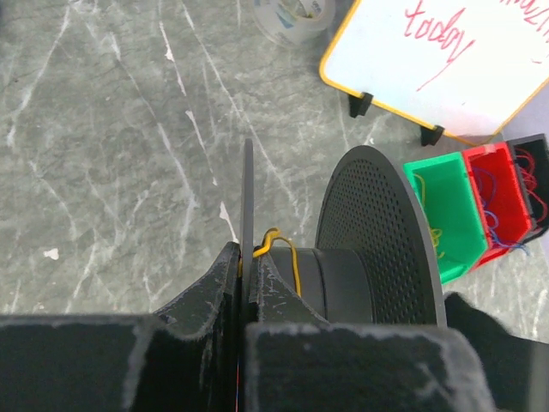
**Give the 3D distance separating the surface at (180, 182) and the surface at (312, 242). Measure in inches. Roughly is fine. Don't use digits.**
seven inches

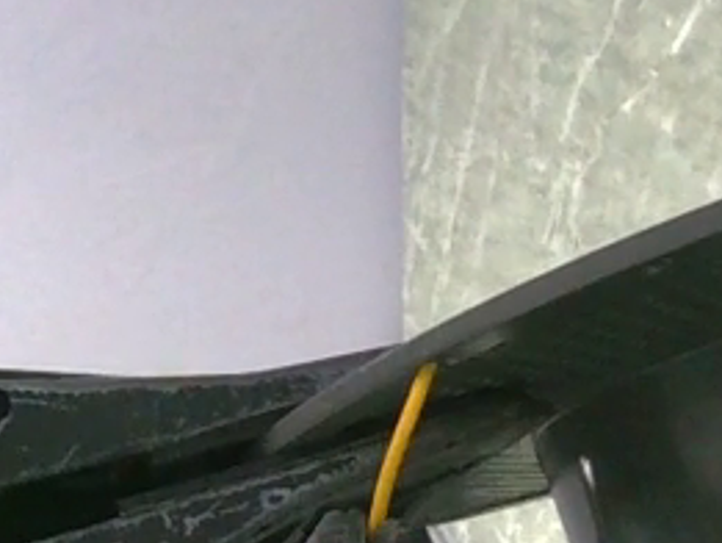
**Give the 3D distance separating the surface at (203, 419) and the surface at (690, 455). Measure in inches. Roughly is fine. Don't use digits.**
three inches

